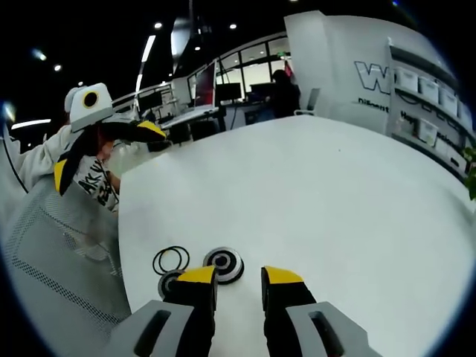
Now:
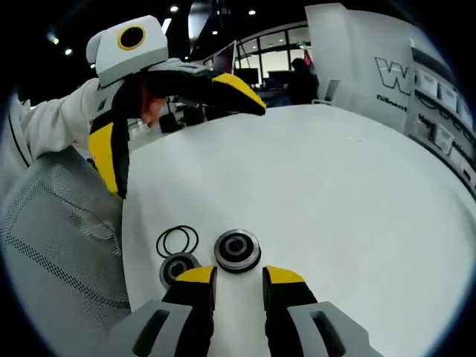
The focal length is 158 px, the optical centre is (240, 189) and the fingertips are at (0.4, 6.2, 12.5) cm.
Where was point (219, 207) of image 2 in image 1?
[206, 227]
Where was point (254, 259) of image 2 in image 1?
[238, 272]
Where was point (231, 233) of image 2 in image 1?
[217, 250]
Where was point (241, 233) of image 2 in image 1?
[225, 251]
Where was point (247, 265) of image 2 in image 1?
[232, 277]
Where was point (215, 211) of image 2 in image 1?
[203, 231]
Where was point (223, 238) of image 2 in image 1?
[210, 255]
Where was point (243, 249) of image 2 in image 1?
[227, 264]
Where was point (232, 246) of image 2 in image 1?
[218, 261]
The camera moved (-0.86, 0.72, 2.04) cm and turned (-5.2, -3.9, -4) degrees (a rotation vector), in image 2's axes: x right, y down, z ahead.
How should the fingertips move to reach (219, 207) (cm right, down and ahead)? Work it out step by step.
In image 1: (206, 227)
Lens distortion: small
Corrected for the turn = (206, 227) rotated by (5.2, 3.9, 4) degrees = (216, 210)
Parallax in x = 216 - 219 = -3 px, too small to triangulate
Depth: about 20.4 cm
Right of the camera = (x - centre x) * depth / focal length = (219 - 240) * 20.4 / 158 = -2.7 cm
Down from the camera = (y - centre y) * depth / focal length = (207 - 189) * 20.4 / 158 = 2.3 cm
Offset = (right, down, depth) - fingertips = (-2.7, 2.3, 20.4) - (0.4, 6.2, 12.5) = (-3.1, -3.9, 7.9) cm
Between the fingers? no
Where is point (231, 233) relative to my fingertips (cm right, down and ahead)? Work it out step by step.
In image 1: (217, 250)
Lens distortion: small
Corrected for the turn = (217, 250) rotated by (5.2, 3.9, 4) degrees = (225, 232)
Parallax in x = 225 - 231 = -6 px, too small to triangulate
Depth: about 15.0 cm
Right of the camera = (x - centre x) * depth / focal length = (231 - 240) * 15.0 / 158 = -0.9 cm
Down from the camera = (y - centre y) * depth / focal length = (233 - 189) * 15.0 / 158 = 4.2 cm
Offset = (right, down, depth) - fingertips = (-0.9, 4.2, 15.0) - (0.4, 6.2, 12.5) = (-1.3, -2.0, 2.5) cm
Between the fingers? no
